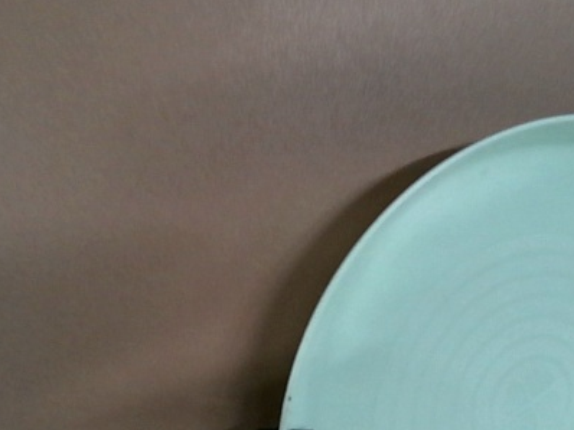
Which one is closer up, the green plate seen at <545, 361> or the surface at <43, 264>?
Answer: surface at <43, 264>
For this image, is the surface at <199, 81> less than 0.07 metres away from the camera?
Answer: no
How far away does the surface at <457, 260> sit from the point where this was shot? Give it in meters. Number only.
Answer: 0.16
